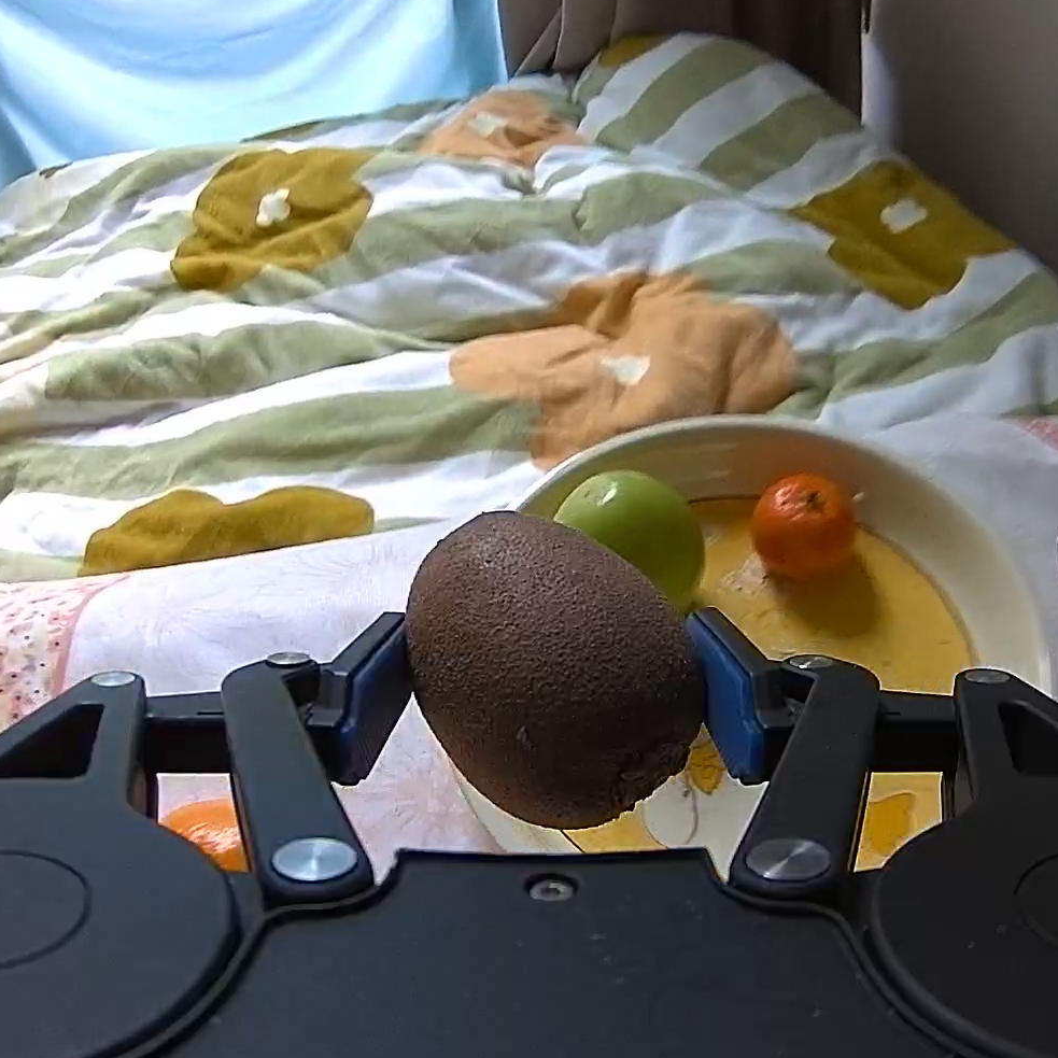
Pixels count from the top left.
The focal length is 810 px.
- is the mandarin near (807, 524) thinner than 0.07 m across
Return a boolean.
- True
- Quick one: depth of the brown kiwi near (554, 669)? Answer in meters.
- The brown kiwi near (554, 669) sits about 0.121 m away.
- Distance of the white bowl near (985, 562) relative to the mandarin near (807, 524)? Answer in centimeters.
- The distance is about 6.8 cm.
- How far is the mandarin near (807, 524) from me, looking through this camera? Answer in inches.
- About 10.6 in.
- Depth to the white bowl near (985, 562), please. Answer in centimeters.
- Roughly 25.3 cm from the viewpoint.
